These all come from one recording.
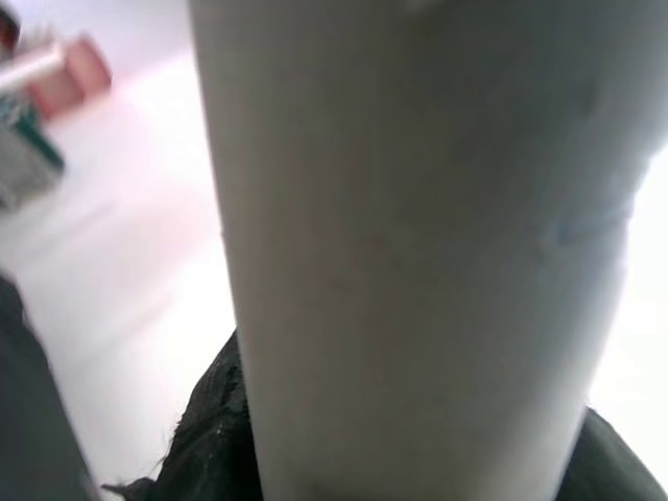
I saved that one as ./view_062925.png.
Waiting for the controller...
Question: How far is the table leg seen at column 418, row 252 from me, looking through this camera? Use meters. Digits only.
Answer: 0.070

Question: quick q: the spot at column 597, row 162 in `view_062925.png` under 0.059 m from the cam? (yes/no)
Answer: No.

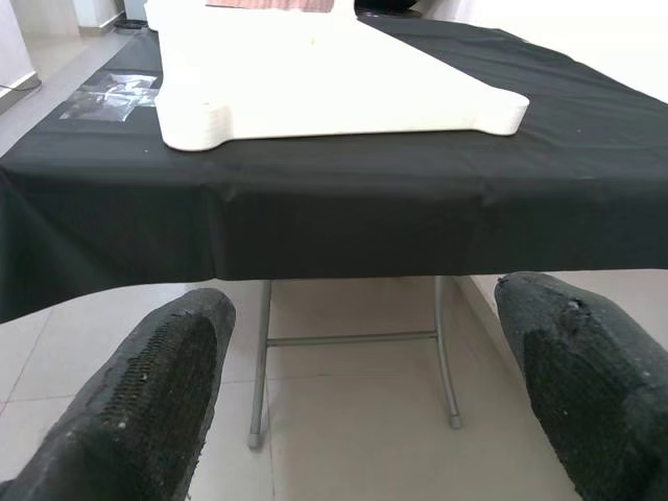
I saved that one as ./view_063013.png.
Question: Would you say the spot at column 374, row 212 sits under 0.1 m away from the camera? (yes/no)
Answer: No.

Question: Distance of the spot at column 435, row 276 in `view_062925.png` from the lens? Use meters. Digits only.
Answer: 0.069

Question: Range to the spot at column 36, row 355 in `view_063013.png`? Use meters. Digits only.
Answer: 1.037

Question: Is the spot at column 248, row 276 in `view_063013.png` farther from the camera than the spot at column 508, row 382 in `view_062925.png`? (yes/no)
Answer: Yes.

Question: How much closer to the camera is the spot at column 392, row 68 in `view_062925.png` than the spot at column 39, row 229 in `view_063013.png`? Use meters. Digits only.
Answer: 0.226

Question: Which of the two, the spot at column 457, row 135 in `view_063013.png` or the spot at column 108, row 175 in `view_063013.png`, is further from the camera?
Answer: spot at column 457, row 135 in `view_063013.png`

